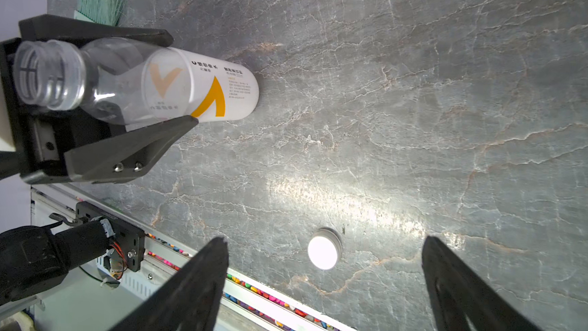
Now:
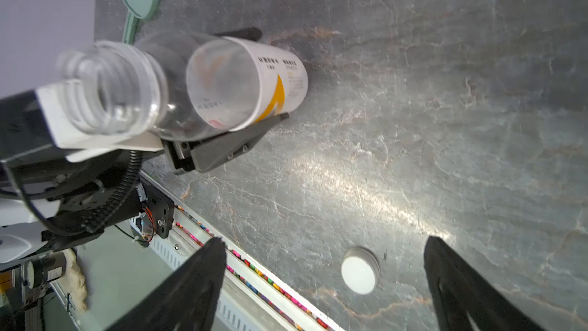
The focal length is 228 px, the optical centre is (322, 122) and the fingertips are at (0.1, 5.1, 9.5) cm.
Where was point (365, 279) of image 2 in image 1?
[329, 255]
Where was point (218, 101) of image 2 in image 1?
[172, 105]
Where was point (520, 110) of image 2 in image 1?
[422, 85]
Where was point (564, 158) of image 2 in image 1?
[457, 117]
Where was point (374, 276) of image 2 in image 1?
[336, 250]
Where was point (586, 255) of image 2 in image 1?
[484, 188]
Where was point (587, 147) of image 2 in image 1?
[469, 105]
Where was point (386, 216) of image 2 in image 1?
[339, 194]
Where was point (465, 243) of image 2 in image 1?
[402, 201]
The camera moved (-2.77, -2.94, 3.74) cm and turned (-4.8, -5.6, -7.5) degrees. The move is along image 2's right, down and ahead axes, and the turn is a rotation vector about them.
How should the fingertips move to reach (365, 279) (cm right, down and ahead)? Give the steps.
Match in image 1: (329, 255)
Lens distortion: small
Corrected for the turn = (329, 255) rotated by (4.8, 5.6, 7.5) degrees = (335, 232)
Parallax in y = 232 - 279 = -47 px
Pixels from centre = 232 - 122 = 110 px
Depth = (focal length * move down - pixels from centre * move ahead) / parallax = (228 * (-2.94) - 110 * 3.74) / (-47) = (-670.32 - 411.4) / (-47) = -1081.72 / (-47) = 23.0 cm
Right of the camera: about 4.3 cm
Down from the camera: about 14.8 cm
Offset = (right, down, depth) - fingertips = (4.3, 14.8, 23.0) - (0.1, 5.1, 9.5) = (4.2, 9.7, 13.5) cm
Is that point where the fingertips would close? no
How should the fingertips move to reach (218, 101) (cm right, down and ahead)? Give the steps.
Match in image 1: (172, 105)
Lens distortion: small
Corrected for the turn = (172, 105) rotated by (4.8, 5.6, 7.5) degrees = (205, 70)
Parallax in y = 70 - 101 = -31 px
Pixels from centre = 70 - 122 = -52 px
Depth = (focal length * move down - pixels from centre * move ahead) / parallax = (228 * (-2.94) - (-52) * 3.74) / (-31) = (-670.32 - (-194.48)) / (-31) = -475.84 / (-31) = 15.3 cm
Right of the camera = (x - centre x) * depth / focal length = (218 - 322) * 15.3 / 228 = -7.0 cm
Down from the camera = (y - centre y) * depth / focal length = (101 - 122) * 15.3 / 228 = -1.4 cm
Offset = (right, down, depth) - fingertips = (-7.0, -1.4, 15.3) - (0.1, 5.1, 9.5) = (-7.1, -6.5, 5.8) cm
Is that point where the fingertips would close? no
